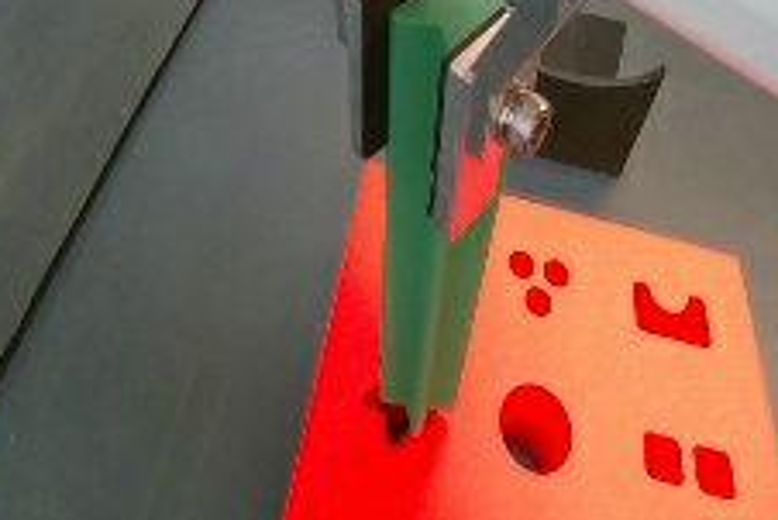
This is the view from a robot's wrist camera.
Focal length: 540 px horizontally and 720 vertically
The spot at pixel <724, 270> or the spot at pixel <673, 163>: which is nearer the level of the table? The spot at pixel <673, 163>.
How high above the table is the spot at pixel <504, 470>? 1.9 inches.
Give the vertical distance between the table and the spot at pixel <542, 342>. 1.9 inches.
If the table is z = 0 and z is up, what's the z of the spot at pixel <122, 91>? 0.6 inches.
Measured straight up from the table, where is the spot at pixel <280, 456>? 0.0 inches.
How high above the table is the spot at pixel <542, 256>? 1.9 inches.
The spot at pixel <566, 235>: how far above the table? 2.0 inches.
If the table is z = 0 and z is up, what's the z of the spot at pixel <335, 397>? 1.9 inches.
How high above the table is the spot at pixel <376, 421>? 1.9 inches.
